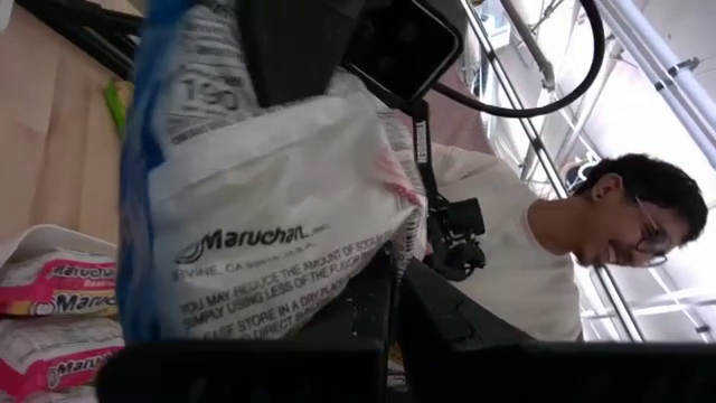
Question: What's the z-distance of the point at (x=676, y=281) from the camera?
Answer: Maybe 119.7 inches.

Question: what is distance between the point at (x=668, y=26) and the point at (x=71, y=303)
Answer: Close to 126.4 inches.

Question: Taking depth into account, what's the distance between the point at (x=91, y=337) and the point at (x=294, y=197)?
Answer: Somewhere around 12.3 inches.

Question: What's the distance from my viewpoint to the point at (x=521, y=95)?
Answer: I'd say 145.4 inches.

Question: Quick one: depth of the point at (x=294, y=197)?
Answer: Roughly 3.1 inches from the viewpoint.

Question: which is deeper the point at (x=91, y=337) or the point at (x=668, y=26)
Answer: Farther: the point at (x=668, y=26)

